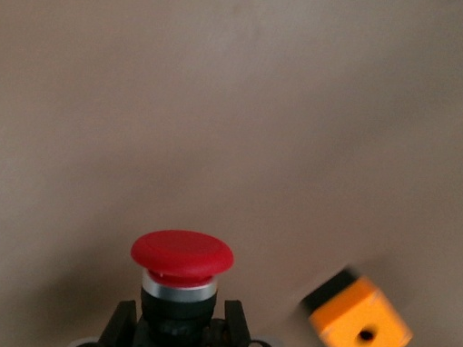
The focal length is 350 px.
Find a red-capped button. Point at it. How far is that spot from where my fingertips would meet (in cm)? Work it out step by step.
Where the fingertips would meet: pixel (179, 318), depth: about 16.4 cm
Red-capped button: pixel (182, 257), depth: about 12.6 cm
Forward = object depth - fingertip depth = 12.6 - 16.4 = -3.8 cm
Right of the fingertips: about 0.4 cm
Down from the fingertips: about -3.6 cm
Total distance = sqrt(forward^2 + right^2 + down^2) = sqrt((-3.8)^2 + 0.4^2 + (-3.6)^2) = 5.2 cm
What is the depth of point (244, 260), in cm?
40.8
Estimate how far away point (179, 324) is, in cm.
12.8
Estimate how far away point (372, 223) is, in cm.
41.1
